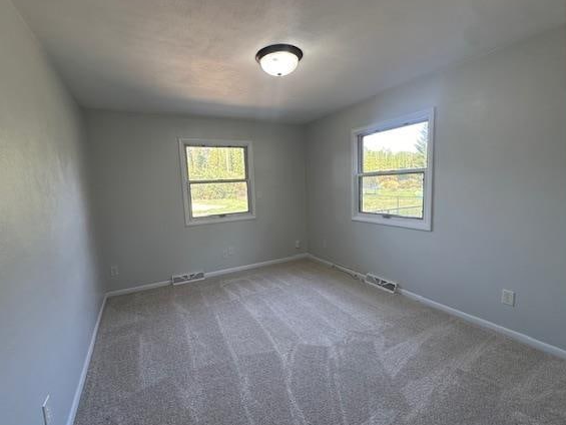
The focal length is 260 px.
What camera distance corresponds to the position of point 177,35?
173 centimetres

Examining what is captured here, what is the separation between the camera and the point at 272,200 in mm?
4335

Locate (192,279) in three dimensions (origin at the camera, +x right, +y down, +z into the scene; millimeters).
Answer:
(-1289, 950, 3700)

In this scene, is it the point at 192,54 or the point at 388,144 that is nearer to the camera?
the point at 192,54

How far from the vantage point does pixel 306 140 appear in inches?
177

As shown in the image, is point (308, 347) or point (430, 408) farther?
point (308, 347)

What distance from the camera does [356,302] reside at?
117 inches

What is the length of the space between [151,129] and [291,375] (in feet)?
10.5

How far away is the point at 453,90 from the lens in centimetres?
249

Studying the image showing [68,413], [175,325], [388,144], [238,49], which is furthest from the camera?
[388,144]

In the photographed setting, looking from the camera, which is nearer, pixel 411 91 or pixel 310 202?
pixel 411 91

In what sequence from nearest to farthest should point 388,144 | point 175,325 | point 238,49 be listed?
point 238,49
point 175,325
point 388,144

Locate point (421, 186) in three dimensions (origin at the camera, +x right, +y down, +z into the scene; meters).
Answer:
(1.46, -0.27, 2.88)

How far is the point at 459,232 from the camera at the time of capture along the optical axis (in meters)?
2.55

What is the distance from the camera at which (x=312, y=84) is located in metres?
2.72

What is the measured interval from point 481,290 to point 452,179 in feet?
3.35

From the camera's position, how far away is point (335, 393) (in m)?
1.71

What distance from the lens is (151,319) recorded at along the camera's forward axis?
8.77ft

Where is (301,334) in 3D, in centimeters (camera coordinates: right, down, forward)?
(16, 109, 237)

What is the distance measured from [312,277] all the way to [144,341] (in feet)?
7.29

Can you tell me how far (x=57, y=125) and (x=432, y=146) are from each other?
325 centimetres

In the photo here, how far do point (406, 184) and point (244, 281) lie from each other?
2.38m

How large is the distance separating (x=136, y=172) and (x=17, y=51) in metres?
2.07
